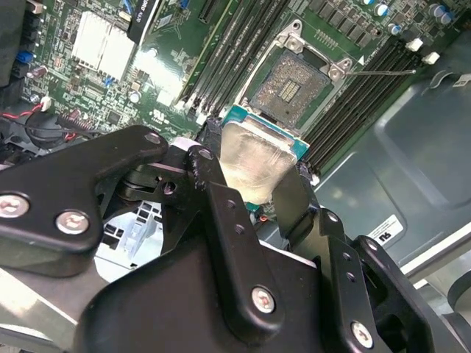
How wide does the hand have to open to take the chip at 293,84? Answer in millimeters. 47 millimeters
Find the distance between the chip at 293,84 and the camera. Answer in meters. 0.264 meters
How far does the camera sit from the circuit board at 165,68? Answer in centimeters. 26.1 centimeters
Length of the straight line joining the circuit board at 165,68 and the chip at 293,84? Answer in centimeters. 11.6 centimeters
